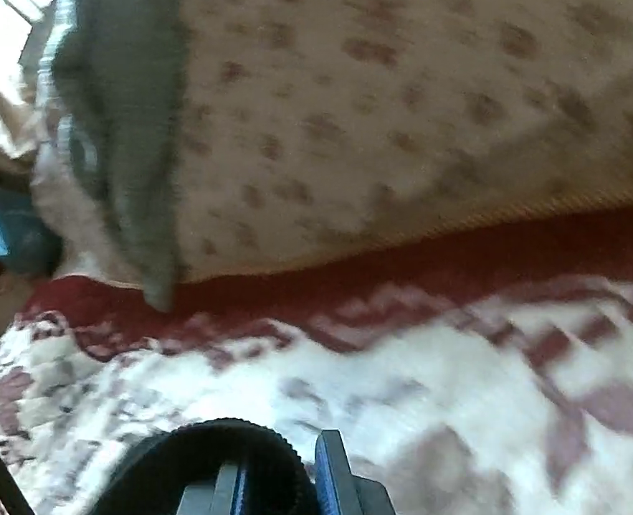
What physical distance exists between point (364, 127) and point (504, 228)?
0.478 feet

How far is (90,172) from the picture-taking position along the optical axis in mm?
612

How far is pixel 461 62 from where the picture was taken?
0.310 metres

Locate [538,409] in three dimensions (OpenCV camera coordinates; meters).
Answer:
(0.106, 0.066, 0.180)

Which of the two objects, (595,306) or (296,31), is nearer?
(595,306)

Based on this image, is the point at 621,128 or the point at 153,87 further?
the point at 153,87

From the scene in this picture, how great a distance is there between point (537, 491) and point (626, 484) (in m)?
0.040

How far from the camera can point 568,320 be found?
0.699 feet

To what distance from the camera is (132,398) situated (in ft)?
1.422

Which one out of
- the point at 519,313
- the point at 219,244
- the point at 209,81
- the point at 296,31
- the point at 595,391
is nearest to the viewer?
the point at 595,391

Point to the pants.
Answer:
(214,439)

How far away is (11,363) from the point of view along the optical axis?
649 mm

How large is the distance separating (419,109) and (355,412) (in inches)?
9.43

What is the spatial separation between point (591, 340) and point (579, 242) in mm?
94

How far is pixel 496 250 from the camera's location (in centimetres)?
30.5

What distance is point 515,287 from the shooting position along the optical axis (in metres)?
0.262

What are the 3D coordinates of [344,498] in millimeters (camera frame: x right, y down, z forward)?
(7, 50, 84)

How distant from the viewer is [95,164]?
1.971ft
